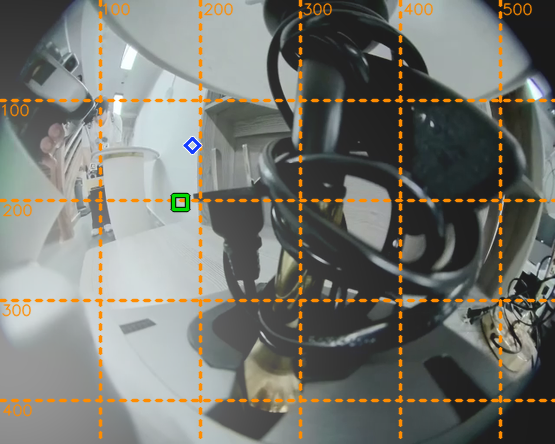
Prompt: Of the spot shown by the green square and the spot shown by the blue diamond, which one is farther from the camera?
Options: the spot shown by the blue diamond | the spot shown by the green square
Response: the spot shown by the green square

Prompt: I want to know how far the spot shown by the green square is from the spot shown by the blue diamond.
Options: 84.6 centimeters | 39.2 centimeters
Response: 39.2 centimeters

